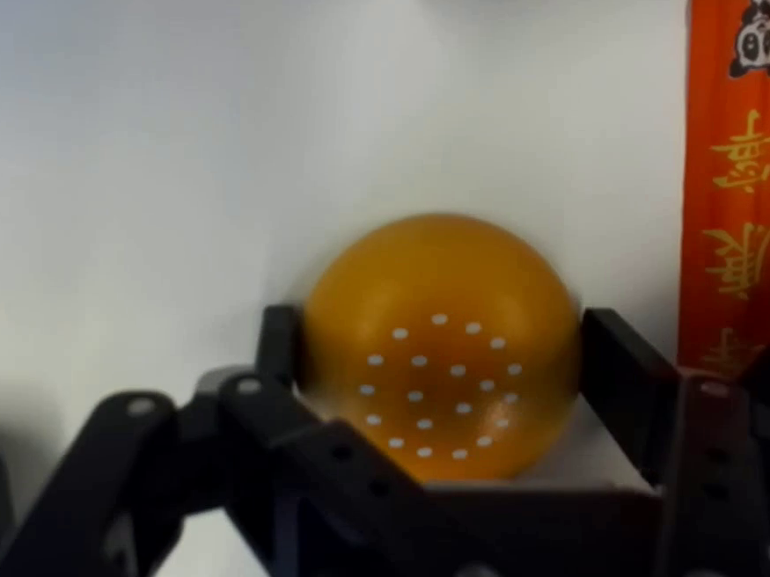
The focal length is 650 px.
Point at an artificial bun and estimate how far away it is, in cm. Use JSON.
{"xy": [443, 343], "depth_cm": 14.8}
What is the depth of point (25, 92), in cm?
15.4
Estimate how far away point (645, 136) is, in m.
0.161
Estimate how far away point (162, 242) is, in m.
0.163
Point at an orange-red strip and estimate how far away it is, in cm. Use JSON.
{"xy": [745, 168], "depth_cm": 15.9}
